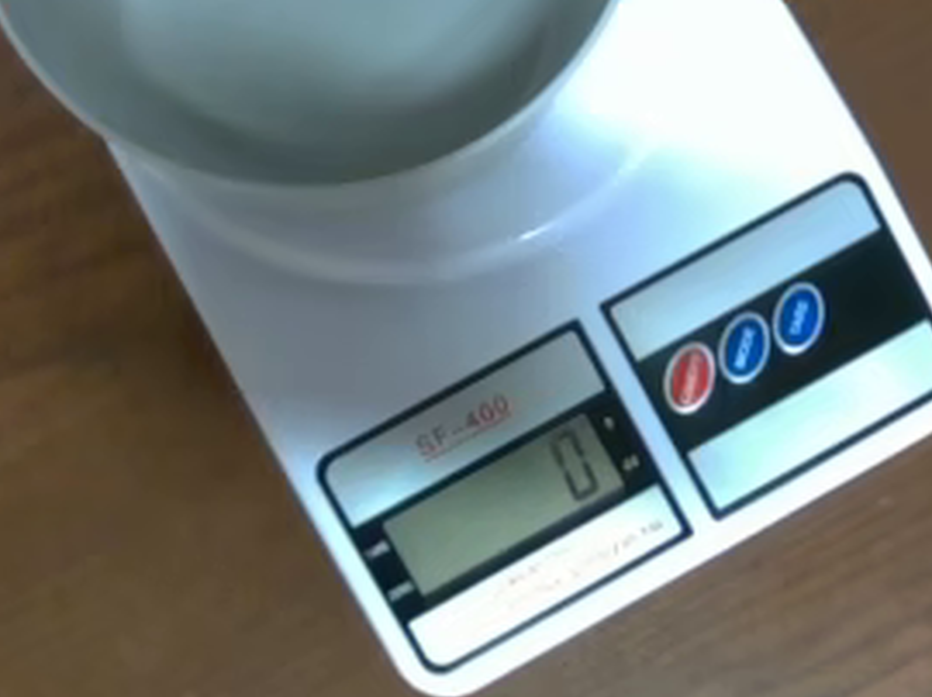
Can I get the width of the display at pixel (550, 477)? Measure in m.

0.018 metres

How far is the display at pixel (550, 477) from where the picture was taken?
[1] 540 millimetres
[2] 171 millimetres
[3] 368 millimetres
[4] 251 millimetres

4

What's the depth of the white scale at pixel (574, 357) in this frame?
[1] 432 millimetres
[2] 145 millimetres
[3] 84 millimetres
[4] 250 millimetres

4

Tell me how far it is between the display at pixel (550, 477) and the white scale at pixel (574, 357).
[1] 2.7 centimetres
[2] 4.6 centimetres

1

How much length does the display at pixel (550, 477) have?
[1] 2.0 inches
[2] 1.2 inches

1

